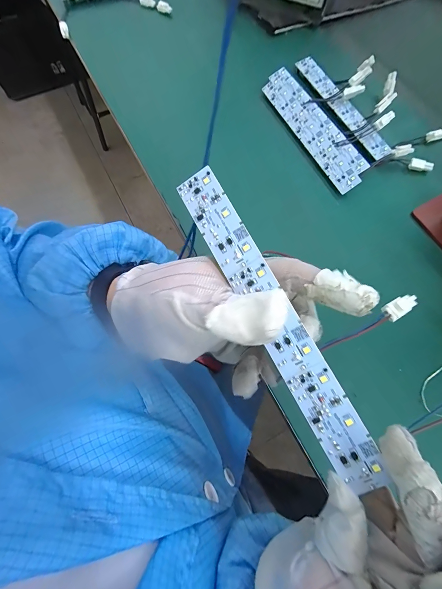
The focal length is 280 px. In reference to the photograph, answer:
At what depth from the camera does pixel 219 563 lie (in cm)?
18.7

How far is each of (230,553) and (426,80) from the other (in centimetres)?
63.9

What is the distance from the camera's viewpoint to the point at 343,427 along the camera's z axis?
13.9cm

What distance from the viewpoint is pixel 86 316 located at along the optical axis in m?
0.199

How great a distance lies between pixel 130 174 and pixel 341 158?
1294 mm

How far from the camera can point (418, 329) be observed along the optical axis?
268mm

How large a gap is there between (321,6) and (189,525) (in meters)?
0.643

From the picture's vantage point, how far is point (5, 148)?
1.390 metres

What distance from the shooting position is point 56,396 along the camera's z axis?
177 millimetres

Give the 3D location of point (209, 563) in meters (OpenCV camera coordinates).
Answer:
(-0.007, 0.179, 0.183)

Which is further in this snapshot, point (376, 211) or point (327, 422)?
point (376, 211)

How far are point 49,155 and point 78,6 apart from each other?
121.8 centimetres

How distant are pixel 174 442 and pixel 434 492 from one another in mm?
174

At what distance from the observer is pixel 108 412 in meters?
0.195

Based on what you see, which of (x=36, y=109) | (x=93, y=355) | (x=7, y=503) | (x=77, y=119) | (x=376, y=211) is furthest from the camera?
(x=36, y=109)

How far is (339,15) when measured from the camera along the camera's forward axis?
17.18 inches

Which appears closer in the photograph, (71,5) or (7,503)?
(7,503)

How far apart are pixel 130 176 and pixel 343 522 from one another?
5.047 feet

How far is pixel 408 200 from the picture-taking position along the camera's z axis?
1.075 feet

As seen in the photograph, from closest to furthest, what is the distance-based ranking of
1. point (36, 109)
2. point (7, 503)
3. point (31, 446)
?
point (7, 503)
point (31, 446)
point (36, 109)

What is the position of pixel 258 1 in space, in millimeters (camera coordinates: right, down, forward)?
(59, -459, 432)

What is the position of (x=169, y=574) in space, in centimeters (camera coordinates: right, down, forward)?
(-2.9, 15.8, 15.5)

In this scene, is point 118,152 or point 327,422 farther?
point 118,152
